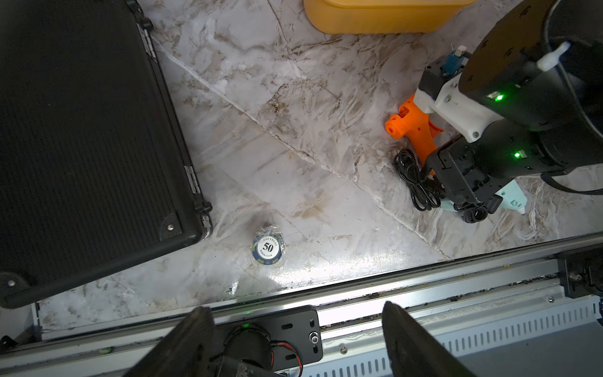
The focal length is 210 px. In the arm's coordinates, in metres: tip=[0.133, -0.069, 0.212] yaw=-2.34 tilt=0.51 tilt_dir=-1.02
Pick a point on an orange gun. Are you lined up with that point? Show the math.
Orange gun: at (411, 124)
Where the gripper would land: (280, 244)
Error right in the image ≈ 0.186 m
Error up in the image ≈ 0.147 m
Image right, in the arm's axes = (cos(yaw), sin(yaw)) = (cos(-2.34), sin(-2.34)) = (-0.696, -0.718)
Image up, in the arm's axes = (-sin(yaw), cos(yaw)) = (0.718, -0.696)
Move = error right * image right + error up * image up = 0.186 * (-0.696, -0.718) + 0.147 * (0.718, -0.696) = (-0.024, -0.236) m
Target = tip + move = (0.133, -0.069) + (-0.024, -0.236) = (0.109, -0.305) m
Distance to move = sqrt((-0.024)^2 + (-0.236)^2) = 0.237 m
Lined up (within 0.02 m)? 0.237 >= 0.02, so no
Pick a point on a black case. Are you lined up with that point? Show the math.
Black case: at (99, 186)
Where the gripper would land: (280, 244)
Error right in the image ≈ -0.184 m
Error up in the image ≈ 0.065 m
Image right, in the arm's axes = (cos(yaw), sin(yaw)) = (cos(-2.34), sin(-2.34)) = (-0.696, -0.718)
Image up, in the arm's axes = (-sin(yaw), cos(yaw)) = (0.718, -0.696)
Move = error right * image right + error up * image up = -0.184 * (-0.696, -0.718) + 0.065 * (0.718, -0.696) = (0.175, 0.087) m
Target = tip + move = (0.133, -0.069) + (0.175, 0.087) = (0.308, 0.018) m
Distance to move = sqrt(0.175^2 + 0.087^2) = 0.195 m
Lined up (within 0.02 m)? 0.195 >= 0.02, so no
